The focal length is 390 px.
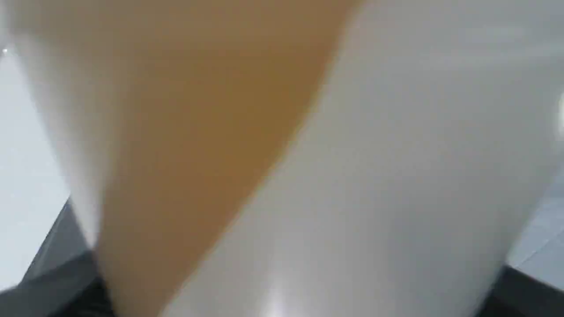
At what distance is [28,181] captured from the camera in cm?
41.0

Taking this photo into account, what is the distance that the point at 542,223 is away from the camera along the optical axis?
943mm

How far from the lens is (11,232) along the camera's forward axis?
1.495ft

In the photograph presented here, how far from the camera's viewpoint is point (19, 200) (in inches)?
16.63

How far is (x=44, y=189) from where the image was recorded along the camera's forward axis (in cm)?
44.8
